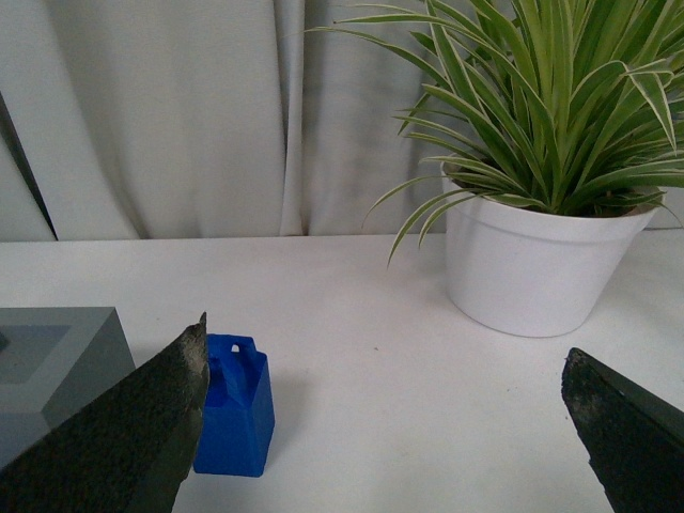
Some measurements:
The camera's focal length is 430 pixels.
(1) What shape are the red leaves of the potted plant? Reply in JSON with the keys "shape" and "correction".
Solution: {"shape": "long, narrow and arching", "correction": "The leaves are not red; they are green with pale edges."}
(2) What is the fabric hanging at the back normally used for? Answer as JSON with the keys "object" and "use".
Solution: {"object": "curtain", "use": "blocking light or giving privacy"}
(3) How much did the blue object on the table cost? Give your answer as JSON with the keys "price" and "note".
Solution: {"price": null, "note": "The price can't be told from the photo."}
(4) Distance the end effector must still advance to draw level with the white pot at (534, 267)? In cm, please. Digits only.
Solution: 22.7
